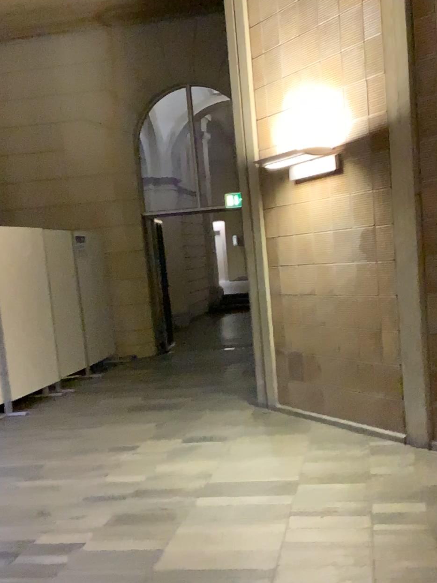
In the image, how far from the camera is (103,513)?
431 centimetres

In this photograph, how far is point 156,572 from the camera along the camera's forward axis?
3.42 metres

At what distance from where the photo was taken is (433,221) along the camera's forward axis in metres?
4.89

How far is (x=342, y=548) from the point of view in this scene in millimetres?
3527

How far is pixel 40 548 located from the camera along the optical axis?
3853 mm
